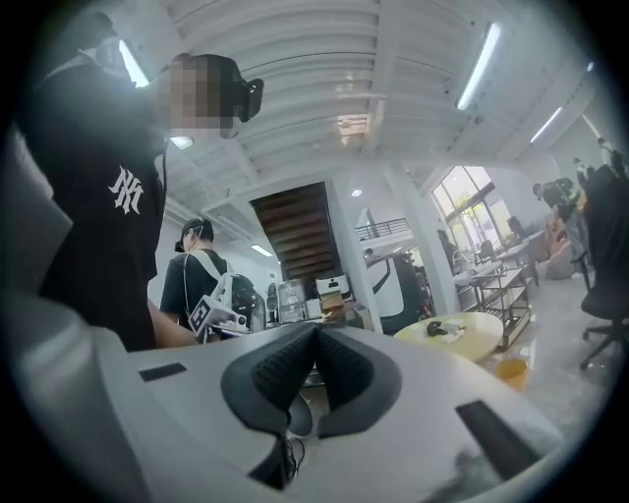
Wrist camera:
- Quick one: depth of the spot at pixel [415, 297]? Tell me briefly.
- Its depth is about 1.74m.
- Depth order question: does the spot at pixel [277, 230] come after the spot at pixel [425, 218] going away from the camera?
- yes
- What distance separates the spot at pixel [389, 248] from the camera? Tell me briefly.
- Close to 7.00m.
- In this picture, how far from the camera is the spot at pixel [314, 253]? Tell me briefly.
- 3.32m from the camera.
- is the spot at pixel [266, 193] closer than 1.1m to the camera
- no
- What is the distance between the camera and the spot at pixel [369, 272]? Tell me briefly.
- Depth: 2.03m.
